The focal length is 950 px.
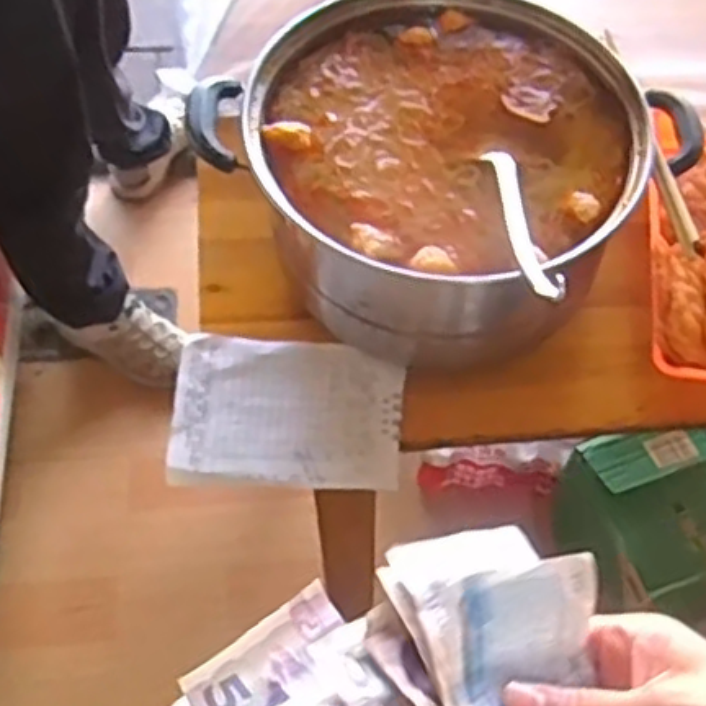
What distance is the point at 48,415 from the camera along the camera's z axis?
1.570 metres

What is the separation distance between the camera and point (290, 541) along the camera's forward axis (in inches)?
53.19

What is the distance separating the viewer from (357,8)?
0.770m

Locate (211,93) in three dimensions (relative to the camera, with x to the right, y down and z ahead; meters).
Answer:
(-0.099, -0.187, 0.711)

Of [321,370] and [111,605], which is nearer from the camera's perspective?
[321,370]

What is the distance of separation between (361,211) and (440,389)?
15.9 centimetres

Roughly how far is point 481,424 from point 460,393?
0.099 ft

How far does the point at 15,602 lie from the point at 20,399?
34.4cm

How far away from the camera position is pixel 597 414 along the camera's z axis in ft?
2.405

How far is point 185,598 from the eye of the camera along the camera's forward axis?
4.915 ft

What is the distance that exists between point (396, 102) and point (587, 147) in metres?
0.150

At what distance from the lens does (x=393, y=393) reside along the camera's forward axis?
0.748 meters

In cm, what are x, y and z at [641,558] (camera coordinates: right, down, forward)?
(35.6, 25.2, 111.9)

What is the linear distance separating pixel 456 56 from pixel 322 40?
0.352 feet

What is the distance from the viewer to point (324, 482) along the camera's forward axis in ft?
2.335

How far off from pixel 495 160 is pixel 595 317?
172 millimetres

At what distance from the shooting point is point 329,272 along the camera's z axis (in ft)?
2.280

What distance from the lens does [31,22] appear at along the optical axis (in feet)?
3.575

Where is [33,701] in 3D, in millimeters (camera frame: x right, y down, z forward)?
(-437, 487, 1350)
